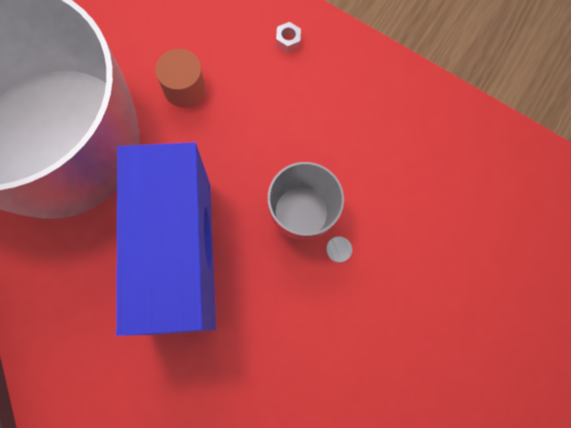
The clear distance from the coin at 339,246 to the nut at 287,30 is 16.0cm.
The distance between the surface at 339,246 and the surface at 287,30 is 18.4cm.
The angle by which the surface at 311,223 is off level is 0°.
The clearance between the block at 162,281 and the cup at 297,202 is 4.2cm.
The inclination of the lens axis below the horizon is 76°.
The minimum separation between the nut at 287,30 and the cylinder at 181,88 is 6.7cm.
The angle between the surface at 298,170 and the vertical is 3°.
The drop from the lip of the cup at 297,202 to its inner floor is 4.0cm.
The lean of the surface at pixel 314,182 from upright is 11°.
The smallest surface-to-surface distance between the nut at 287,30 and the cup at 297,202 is 11.3cm.
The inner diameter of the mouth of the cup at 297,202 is 4.9cm.
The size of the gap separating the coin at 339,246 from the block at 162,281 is 8.4cm.
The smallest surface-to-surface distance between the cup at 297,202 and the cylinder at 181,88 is 9.6cm.
